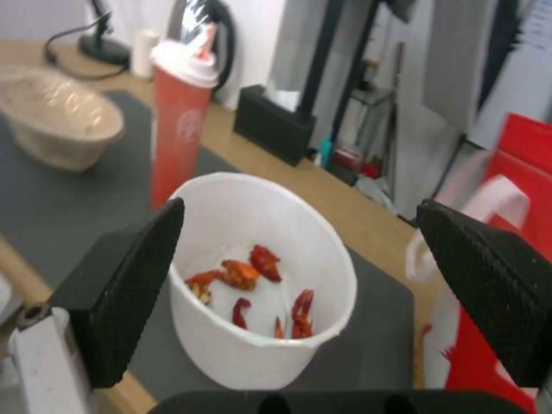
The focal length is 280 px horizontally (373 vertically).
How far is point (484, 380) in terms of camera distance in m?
0.24

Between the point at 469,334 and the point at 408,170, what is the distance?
3043 mm

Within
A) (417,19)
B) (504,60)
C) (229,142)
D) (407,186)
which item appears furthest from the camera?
(407,186)

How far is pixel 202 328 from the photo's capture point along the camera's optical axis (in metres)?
0.26

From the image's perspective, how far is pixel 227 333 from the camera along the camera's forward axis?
23.8 centimetres

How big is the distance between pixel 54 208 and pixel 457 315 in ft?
1.70

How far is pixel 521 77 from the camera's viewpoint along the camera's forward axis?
2047 mm

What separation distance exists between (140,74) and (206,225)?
0.63m

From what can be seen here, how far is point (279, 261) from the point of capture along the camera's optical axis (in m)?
0.44

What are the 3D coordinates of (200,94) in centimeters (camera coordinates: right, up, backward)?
(-10.5, 11.4, -38.3)

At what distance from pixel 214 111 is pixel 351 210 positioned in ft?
1.54

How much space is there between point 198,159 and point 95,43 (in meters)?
0.53

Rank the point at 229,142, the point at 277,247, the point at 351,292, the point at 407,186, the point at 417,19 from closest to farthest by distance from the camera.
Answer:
the point at 351,292
the point at 277,247
the point at 229,142
the point at 417,19
the point at 407,186

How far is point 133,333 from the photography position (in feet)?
0.27

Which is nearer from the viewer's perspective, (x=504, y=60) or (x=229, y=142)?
(x=229, y=142)

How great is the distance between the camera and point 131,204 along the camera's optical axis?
450 mm

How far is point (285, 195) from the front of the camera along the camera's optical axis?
43.5 centimetres

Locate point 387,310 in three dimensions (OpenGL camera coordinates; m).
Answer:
(0.191, -0.137, -0.480)

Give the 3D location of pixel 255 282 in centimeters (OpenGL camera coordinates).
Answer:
(-3.1, -8.1, -39.3)

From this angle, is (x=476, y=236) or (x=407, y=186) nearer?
(x=476, y=236)

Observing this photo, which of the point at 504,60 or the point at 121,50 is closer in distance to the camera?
the point at 121,50

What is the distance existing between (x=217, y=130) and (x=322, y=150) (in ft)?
1.62

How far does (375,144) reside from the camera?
9.942 feet
